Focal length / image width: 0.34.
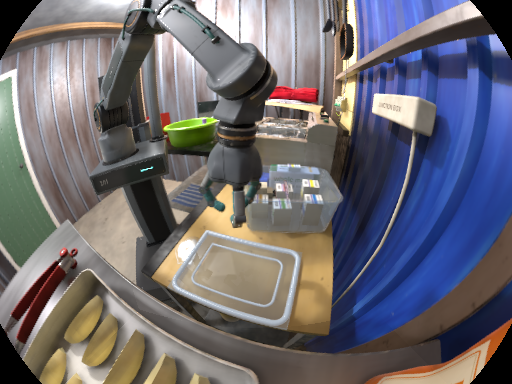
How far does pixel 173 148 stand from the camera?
917 millimetres

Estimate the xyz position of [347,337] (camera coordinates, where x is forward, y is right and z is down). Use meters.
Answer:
(0.317, 0.258, 0.410)

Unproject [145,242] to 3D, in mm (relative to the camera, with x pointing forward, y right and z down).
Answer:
(966, -741, 339)

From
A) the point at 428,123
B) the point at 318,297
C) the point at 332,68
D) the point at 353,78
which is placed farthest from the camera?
the point at 332,68

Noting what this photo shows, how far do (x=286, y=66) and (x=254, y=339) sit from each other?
1.800m

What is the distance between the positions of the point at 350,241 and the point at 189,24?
713 millimetres

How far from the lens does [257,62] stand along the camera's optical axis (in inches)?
6.36

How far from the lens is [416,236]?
190 millimetres

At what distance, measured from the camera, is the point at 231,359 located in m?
0.089

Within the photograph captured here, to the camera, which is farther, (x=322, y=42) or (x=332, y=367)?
(x=322, y=42)

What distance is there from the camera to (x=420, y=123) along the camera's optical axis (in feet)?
0.531

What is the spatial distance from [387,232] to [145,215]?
106.9 centimetres

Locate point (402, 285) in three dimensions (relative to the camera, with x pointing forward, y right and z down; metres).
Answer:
(0.202, 0.266, 0.170)

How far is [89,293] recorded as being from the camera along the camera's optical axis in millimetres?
106

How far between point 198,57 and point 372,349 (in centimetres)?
52.9

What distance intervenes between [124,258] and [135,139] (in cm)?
107.2

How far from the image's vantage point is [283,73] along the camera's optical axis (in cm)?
119.1

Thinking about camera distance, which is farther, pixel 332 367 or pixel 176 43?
pixel 176 43

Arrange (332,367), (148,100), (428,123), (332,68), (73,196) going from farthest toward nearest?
(73,196) → (332,68) → (148,100) → (428,123) → (332,367)

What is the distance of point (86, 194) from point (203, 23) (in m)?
2.604

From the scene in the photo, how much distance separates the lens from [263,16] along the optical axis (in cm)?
91.7

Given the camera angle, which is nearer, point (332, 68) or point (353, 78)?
point (353, 78)

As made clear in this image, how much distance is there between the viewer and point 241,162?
0.795 feet
